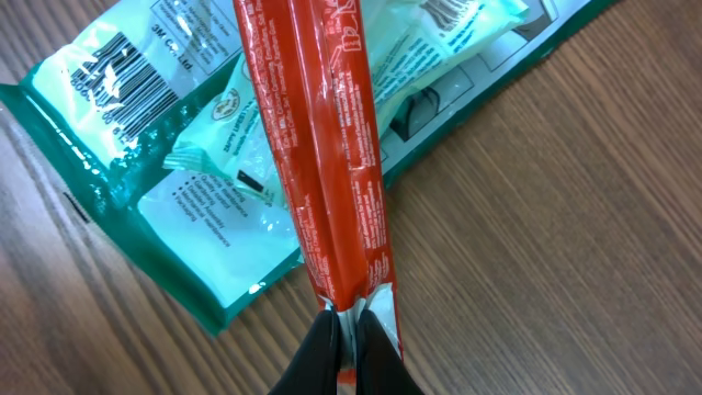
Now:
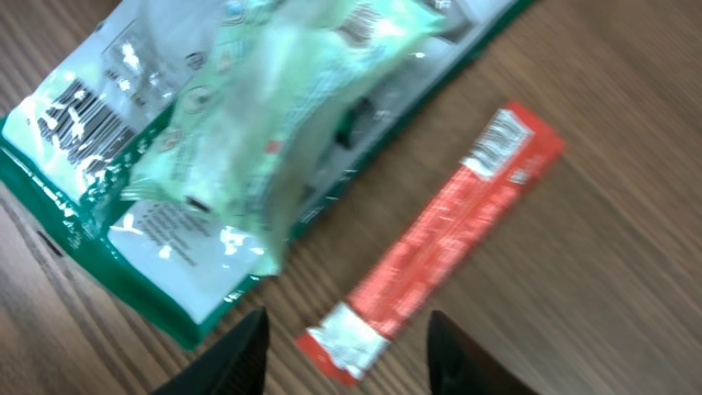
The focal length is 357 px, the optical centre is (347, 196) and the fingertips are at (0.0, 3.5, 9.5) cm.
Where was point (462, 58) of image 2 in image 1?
[534, 55]
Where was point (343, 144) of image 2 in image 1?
[401, 134]
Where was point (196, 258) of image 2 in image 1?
[231, 238]
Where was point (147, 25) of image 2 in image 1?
out of view
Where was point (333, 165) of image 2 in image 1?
[388, 155]
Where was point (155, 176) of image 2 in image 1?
[203, 145]
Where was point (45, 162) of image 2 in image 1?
[77, 119]
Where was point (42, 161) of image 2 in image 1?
[73, 118]
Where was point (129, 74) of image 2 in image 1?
[179, 32]
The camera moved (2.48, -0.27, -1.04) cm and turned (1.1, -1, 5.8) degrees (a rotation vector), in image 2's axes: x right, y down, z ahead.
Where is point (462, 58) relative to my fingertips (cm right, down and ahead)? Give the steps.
In image 1: (534, 55)
Lens distortion: small
With the camera's turn undone = (534, 55) rotated by (-1.1, 1, -5.8) degrees = (526, 43)
Disparity in x = 526 - 462 = 64 px
Pixels from centre = 526 - 347 = 179 px
Depth = (focal length × move right - pixels from centre × move ahead) / disparity = (357 × 2.48 - 179 × (-1.04)) / 64 = (885.36 - (-186.16)) / 64 = 1071.52 / 64 = 16.7 cm
Right of the camera = (x - centre x) × depth / focal length = (462 - 347) × 16.7 / 357 = 5.4 cm
Down from the camera = (y - centre y) × depth / focal length = (58 - 196) × 16.7 / 357 = -6.5 cm
Offset = (right, down, depth) - fingertips = (5.4, -6.5, 16.7) - (0.0, 3.5, 9.5) = (5.4, -10.0, 7.2) cm
Would the fingertips close on that exact spot? no
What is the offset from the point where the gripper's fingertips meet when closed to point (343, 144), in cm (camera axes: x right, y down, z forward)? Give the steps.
In image 1: (401, 134)
Lens distortion: small
With the camera's turn undone = (401, 134) rotated by (-1.1, 1, -5.8) degrees = (401, 135)
Disparity in x = 401 - 343 = 58 px
Pixels from centre = 401 - 347 = 54 px
Depth = (focal length × move right - pixels from centre × move ahead) / disparity = (357 × 2.48 - 54 × (-1.04)) / 58 = (885.36 - (-56.16)) / 58 = 941.52 / 58 = 16.2 cm
Right of the camera = (x - centre x) × depth / focal length = (343 - 347) × 16.2 / 357 = -0.2 cm
Down from the camera = (y - centre y) × depth / focal length = (144 - 196) × 16.2 / 357 = -2.4 cm
Offset = (right, down, depth) - fingertips = (-0.2, -2.4, 16.2) - (0.0, 3.5, 9.5) = (-0.2, -5.9, 6.7) cm
Would the fingertips close on that exact spot? no
